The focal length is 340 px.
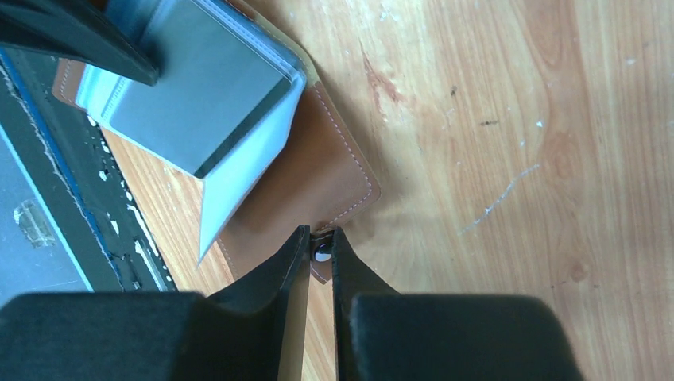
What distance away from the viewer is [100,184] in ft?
0.859

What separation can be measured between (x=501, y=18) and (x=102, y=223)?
1.014ft

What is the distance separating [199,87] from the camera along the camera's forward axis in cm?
15.3

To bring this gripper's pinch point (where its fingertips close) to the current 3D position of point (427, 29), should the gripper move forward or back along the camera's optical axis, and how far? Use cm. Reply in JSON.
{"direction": "back", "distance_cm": 1.8}

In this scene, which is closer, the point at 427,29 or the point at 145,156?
the point at 427,29

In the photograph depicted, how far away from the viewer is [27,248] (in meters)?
0.353

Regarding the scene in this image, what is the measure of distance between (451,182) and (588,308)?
0.077 m

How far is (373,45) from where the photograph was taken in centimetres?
14.1

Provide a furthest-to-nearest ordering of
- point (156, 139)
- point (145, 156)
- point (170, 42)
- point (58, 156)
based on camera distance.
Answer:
point (58, 156) > point (145, 156) > point (156, 139) > point (170, 42)

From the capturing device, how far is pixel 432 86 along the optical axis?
0.137 metres

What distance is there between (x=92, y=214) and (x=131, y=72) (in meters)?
0.194

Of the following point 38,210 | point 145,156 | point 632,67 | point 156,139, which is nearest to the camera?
point 632,67

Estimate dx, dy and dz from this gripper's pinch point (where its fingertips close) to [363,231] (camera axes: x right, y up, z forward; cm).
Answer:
(2.1, -0.2, 2.6)

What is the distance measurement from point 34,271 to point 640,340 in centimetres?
50.4

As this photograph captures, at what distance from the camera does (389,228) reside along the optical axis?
0.553 feet

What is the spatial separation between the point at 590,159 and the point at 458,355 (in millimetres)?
127

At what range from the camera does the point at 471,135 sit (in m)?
0.138

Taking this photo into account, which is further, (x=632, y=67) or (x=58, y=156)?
(x=58, y=156)

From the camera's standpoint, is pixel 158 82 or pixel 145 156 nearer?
pixel 158 82

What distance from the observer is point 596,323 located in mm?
142

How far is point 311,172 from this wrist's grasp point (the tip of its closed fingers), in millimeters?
32

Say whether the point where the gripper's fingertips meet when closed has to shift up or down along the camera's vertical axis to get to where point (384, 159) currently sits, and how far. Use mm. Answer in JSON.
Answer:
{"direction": "up", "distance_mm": 33}

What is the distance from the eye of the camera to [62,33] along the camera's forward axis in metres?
0.127

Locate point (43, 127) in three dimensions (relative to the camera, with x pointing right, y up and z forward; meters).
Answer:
(-0.227, 0.048, 0.264)

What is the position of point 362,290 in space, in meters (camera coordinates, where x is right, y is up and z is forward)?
(0.007, -0.024, 0.080)

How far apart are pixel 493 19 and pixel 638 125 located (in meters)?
0.061

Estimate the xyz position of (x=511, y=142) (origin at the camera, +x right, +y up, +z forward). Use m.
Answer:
(0.069, 0.018, 0.132)
